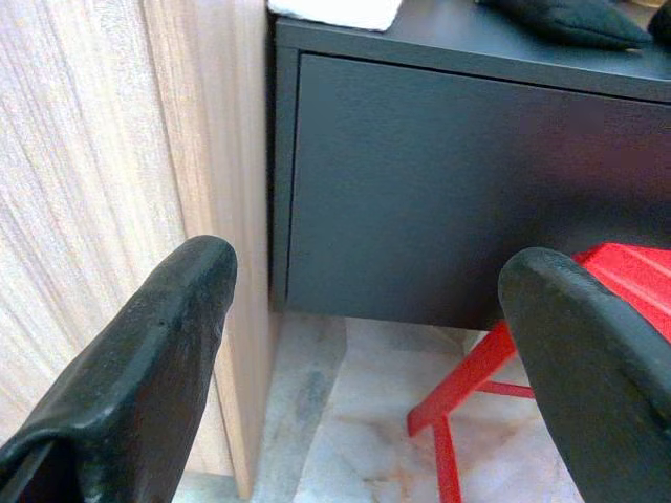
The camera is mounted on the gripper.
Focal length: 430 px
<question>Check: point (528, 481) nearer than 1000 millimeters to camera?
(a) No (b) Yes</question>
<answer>b</answer>
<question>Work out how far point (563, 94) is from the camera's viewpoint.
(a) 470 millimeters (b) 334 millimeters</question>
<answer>b</answer>
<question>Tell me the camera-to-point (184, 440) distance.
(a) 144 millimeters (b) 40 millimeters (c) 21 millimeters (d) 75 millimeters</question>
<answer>d</answer>
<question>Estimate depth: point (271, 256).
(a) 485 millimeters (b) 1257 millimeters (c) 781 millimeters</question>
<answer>a</answer>
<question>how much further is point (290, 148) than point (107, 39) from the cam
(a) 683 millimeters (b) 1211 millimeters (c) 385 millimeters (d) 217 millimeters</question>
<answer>d</answer>
